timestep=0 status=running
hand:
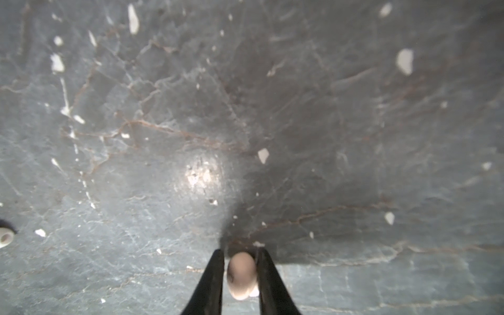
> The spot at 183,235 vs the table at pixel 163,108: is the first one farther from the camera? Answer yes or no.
yes
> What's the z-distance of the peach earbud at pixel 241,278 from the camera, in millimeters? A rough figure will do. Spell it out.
ninety-one millimetres
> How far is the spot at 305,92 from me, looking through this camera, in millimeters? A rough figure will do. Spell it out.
fifty-nine millimetres
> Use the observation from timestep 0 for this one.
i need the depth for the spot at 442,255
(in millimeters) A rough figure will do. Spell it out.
seventy-seven millimetres
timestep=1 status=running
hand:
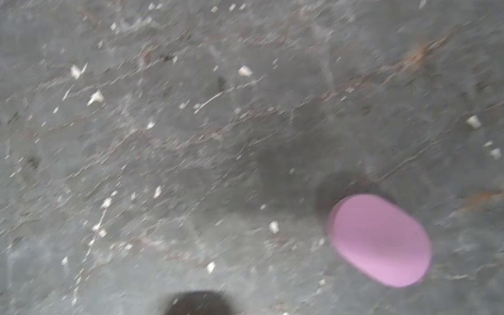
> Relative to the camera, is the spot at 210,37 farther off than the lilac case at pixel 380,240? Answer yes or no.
yes
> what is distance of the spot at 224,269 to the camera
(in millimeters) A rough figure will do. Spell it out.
one hundred ninety-five millimetres
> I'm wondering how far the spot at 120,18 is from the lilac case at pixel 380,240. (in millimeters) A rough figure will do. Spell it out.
two hundred thirty-two millimetres
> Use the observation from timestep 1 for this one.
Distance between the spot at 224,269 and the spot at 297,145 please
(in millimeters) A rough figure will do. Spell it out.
ninety-five millimetres
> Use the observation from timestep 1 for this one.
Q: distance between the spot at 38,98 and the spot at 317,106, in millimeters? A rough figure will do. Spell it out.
two hundred six millimetres
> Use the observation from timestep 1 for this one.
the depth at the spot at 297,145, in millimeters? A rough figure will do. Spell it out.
two hundred three millimetres
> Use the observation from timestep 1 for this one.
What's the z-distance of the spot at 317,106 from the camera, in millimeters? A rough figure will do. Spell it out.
two hundred six millimetres
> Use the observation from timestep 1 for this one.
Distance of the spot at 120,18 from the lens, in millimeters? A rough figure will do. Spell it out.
two hundred nineteen millimetres
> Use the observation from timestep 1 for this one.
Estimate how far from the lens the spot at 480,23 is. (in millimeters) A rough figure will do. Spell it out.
two hundred nine millimetres
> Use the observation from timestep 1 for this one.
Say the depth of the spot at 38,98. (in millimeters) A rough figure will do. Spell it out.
two hundred fifteen millimetres
